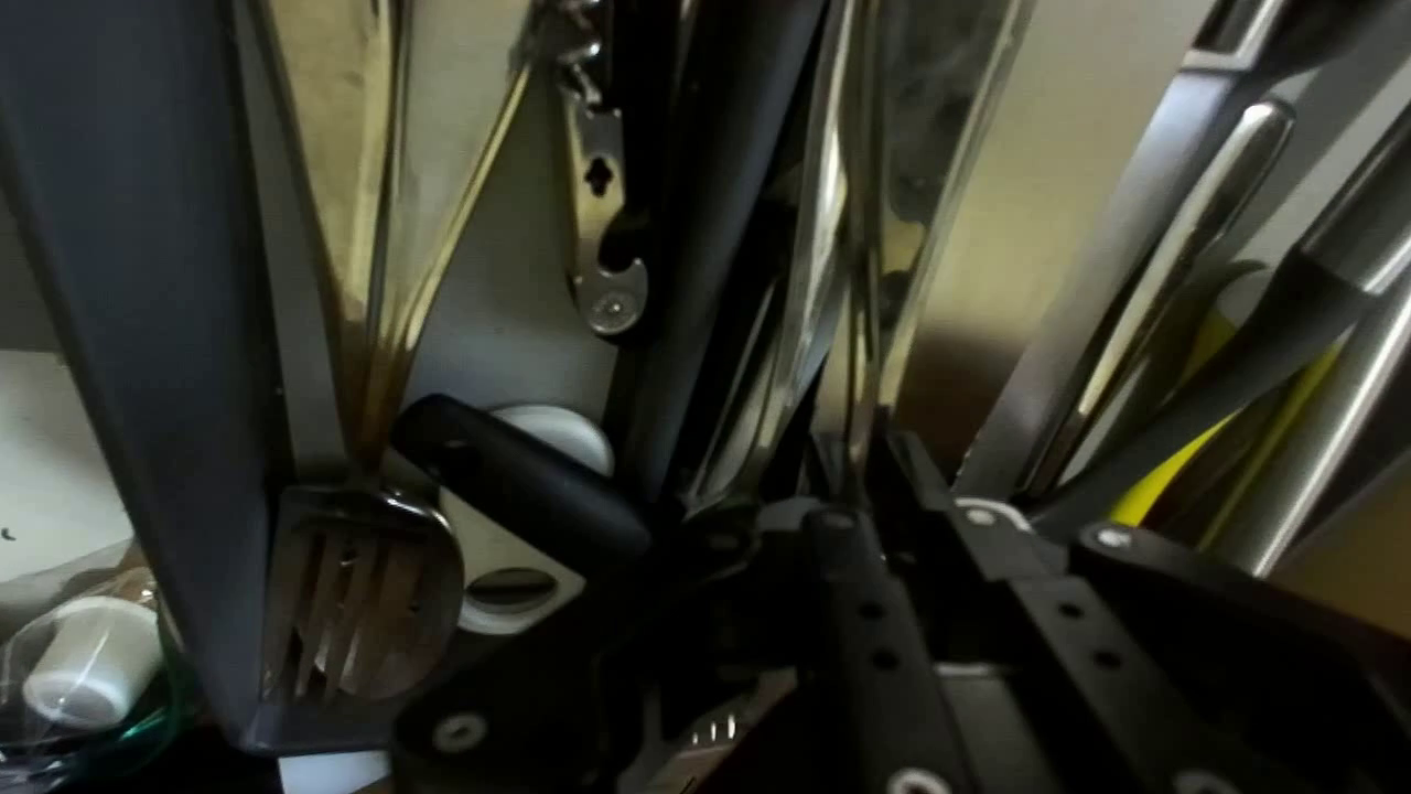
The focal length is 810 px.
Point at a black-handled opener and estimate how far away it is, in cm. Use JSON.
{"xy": [530, 491], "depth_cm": 20.2}
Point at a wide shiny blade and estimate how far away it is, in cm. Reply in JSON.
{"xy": [1013, 210], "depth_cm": 18.0}
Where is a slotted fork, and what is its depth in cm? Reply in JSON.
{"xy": [358, 596], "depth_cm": 23.3}
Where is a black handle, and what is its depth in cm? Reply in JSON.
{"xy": [706, 254], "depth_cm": 18.5}
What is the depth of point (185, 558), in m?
0.185
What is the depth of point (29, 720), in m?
0.220
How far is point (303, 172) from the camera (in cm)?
15.6
